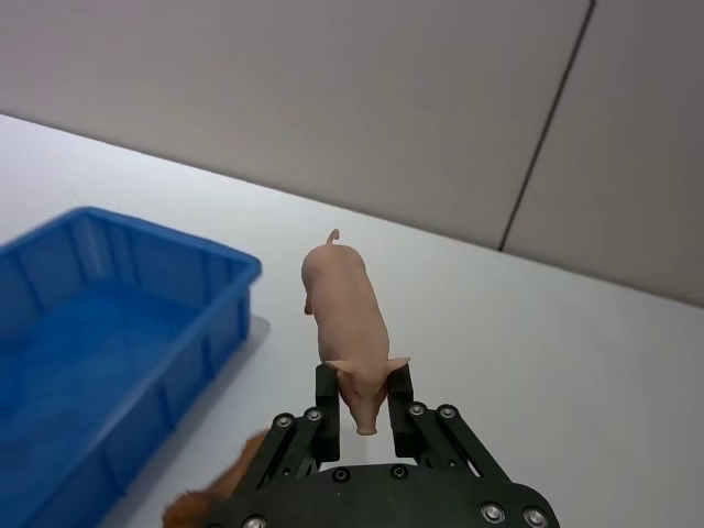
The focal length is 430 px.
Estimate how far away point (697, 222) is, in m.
0.45
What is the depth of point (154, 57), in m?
0.55
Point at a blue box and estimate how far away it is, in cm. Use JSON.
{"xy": [125, 310], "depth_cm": 37.4}
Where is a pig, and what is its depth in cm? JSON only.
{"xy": [341, 299], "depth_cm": 17.5}
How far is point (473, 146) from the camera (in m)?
0.49
